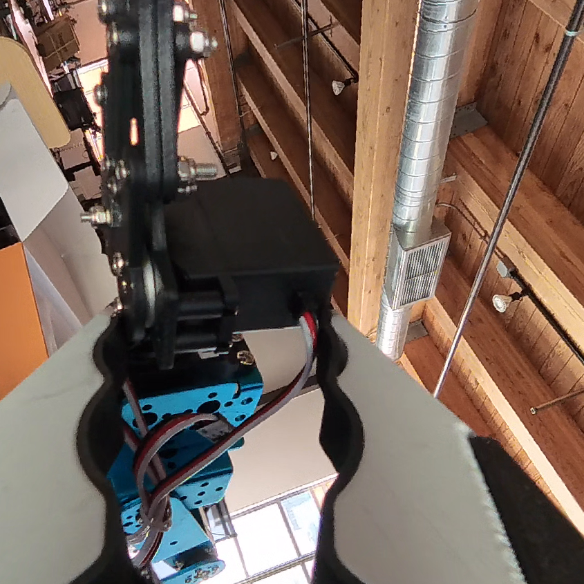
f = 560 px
**which is nearer, the spot at <190, 331> or the spot at <358, 9>**
The spot at <190, 331>

**The spot at <482, 371> or the spot at <238, 372>: which one is farther away from the camera?**
The spot at <482, 371>

**I'd like the distance from the camera to the spot at <490, 68>. In m, please.**
3.6 meters

**Estimate the distance that separates the spot at <238, 372> and the spot at <482, 371>. In m, please.**
4.3 meters

**Roughly how far is the spot at <190, 331> from the spot at <490, 68> in the actual scene? In m, please.**
3.9 meters

